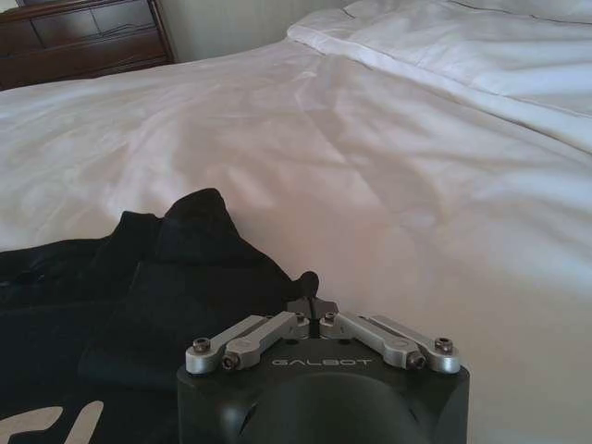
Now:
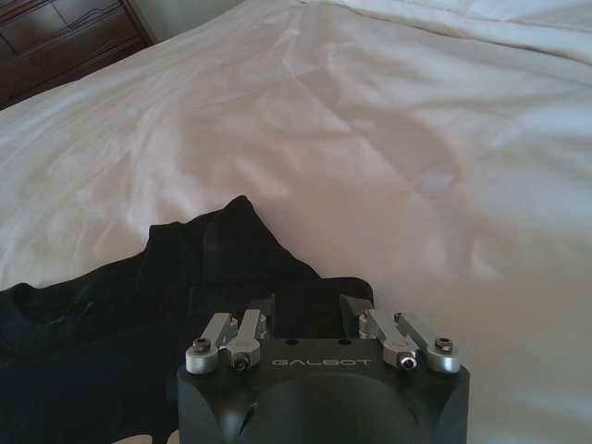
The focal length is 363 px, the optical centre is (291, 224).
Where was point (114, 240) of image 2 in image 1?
[88, 220]
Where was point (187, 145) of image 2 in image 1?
[185, 148]
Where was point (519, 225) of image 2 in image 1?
[492, 270]
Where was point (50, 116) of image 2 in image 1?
[58, 102]
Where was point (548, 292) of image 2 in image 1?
[512, 335]
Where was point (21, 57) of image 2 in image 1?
[47, 51]
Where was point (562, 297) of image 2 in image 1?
[525, 341]
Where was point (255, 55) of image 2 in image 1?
[270, 85]
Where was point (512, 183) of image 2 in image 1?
[491, 232]
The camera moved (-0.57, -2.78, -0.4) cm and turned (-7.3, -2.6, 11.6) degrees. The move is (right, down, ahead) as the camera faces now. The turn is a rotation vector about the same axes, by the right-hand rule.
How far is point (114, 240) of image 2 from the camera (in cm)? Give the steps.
Match in image 1: (88, 220)
Lens distortion: small
Corrected for the turn = (88, 220) rotated by (7.3, 2.6, -11.6) degrees = (107, 213)
Parallax in y = 213 - 240 = -27 px
Pixels from centre = 213 - 224 = -11 px
Depth = (focal length × move down - pixels from centre × move ahead) / parallax = (363 × (-2.78) - (-11) × (-0.4)) / (-27) = (-1009.14 - 4.4) / (-27) = -1013.54 / (-27) = 37.5 cm
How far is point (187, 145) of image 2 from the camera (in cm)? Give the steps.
Match in image 1: (185, 148)
Lens distortion: small
Corrected for the turn = (185, 148) rotated by (7.3, 2.6, -11.6) degrees = (182, 122)
Parallax in y = 122 - 145 = -23 px
Pixels from centre = 122 - 224 = -102 px
Depth = (focal length × move down - pixels from centre × move ahead) / parallax = (363 × (-2.78) - (-102) × (-0.4)) / (-23) = (-1009.14 - 40.8) / (-23) = -1049.94 / (-23) = 45.6 cm
